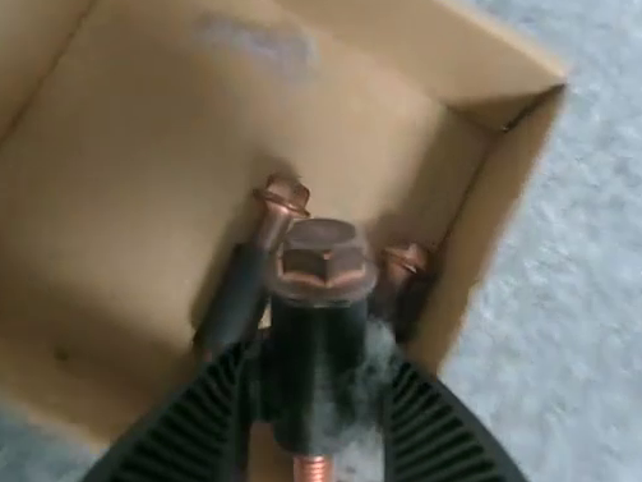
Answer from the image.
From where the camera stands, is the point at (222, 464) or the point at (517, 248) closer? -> The point at (222, 464).
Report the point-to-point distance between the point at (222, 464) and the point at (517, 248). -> 0.15 m.
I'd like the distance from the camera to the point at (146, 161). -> 0.20 m.
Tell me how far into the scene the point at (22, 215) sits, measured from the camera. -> 0.20 m.
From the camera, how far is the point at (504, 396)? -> 0.20 m.
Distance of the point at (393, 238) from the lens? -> 0.21 m.
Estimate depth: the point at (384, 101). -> 0.21 m.
